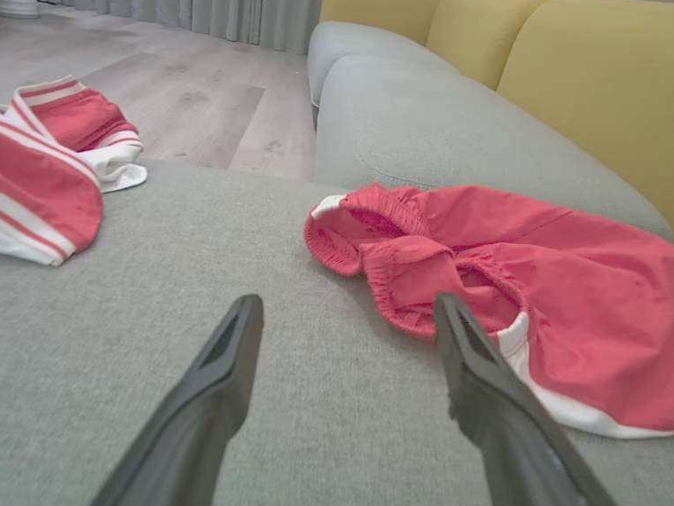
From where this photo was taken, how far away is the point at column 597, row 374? roughly 8.3 inches
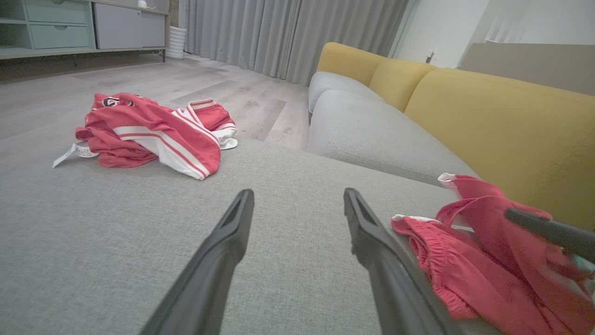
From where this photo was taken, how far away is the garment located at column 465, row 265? roughly 8.3 inches
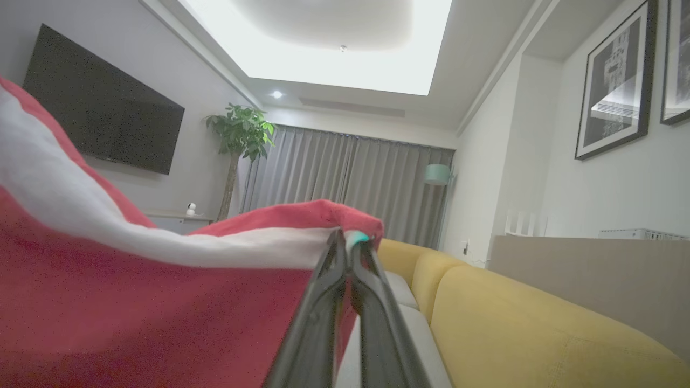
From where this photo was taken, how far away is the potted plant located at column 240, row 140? roughly 132.3 inches
